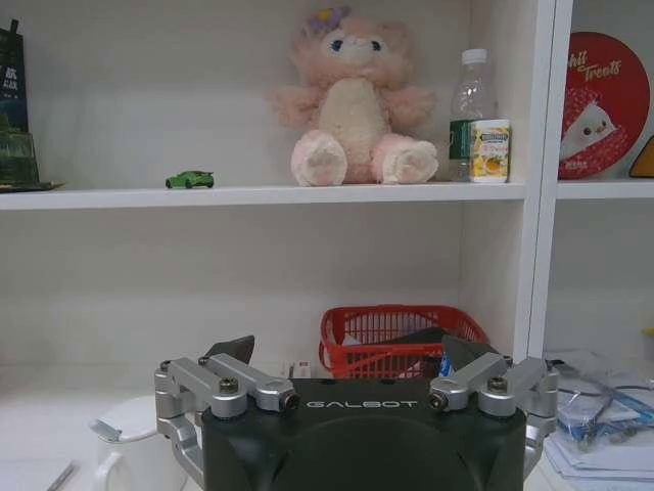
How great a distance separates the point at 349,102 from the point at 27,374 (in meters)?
0.768

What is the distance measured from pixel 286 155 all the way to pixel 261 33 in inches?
8.02

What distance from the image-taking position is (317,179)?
1.675 feet

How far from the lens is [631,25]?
652mm

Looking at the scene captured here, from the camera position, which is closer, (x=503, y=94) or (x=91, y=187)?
(x=503, y=94)

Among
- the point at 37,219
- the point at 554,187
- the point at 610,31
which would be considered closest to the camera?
the point at 554,187

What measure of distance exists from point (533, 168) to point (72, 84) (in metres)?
0.744

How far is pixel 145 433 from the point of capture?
427 mm

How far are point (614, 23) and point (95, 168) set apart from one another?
2.999ft

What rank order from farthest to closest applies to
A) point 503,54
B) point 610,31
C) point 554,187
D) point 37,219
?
1. point 37,219
2. point 610,31
3. point 503,54
4. point 554,187

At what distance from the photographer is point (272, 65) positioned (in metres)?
0.676

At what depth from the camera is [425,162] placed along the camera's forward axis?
510mm

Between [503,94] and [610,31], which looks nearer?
[503,94]

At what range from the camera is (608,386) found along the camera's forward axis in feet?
2.018

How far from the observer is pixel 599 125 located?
0.613m

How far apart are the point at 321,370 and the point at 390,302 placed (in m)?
0.182

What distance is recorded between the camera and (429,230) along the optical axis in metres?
0.728

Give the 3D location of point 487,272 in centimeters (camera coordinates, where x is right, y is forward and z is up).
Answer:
(24.0, 60.4, -3.2)

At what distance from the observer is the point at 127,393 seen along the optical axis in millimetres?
686

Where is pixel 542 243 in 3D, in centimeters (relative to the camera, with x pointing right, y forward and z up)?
(26.1, 48.9, 0.9)

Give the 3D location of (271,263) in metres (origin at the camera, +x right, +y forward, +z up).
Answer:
(-0.105, 0.744, -0.023)

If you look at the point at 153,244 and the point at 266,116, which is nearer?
the point at 266,116

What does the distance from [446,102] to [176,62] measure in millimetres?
462
